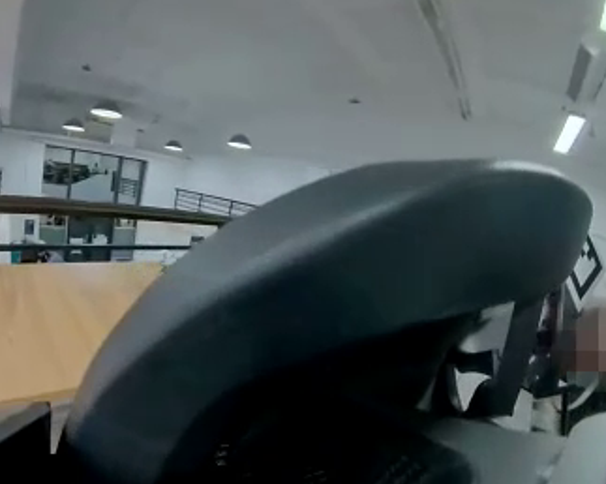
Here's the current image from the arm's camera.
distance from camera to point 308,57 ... 4.19 m.
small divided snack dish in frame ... NO.
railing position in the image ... 62,205
